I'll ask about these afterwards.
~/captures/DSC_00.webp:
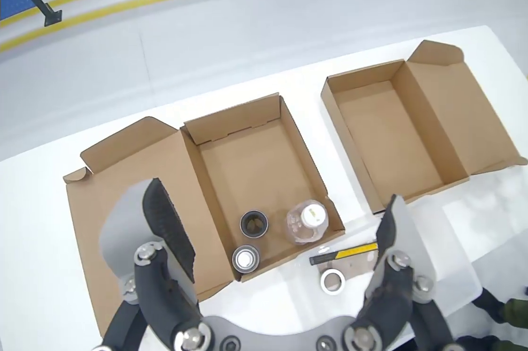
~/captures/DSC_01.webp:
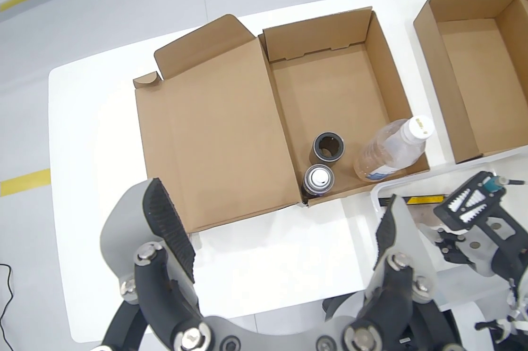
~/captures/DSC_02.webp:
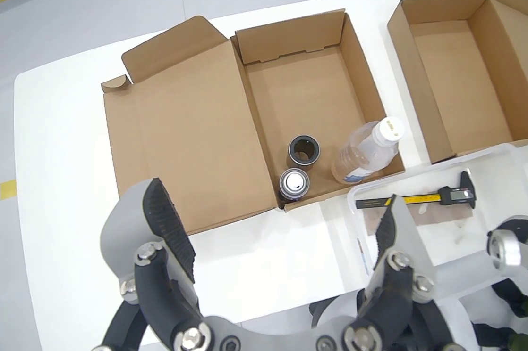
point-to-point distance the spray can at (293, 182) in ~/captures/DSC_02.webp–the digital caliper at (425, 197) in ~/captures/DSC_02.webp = 27.1 centimeters
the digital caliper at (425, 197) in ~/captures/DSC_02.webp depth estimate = 41.7 centimeters
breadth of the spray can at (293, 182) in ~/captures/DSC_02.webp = 4.8 centimeters
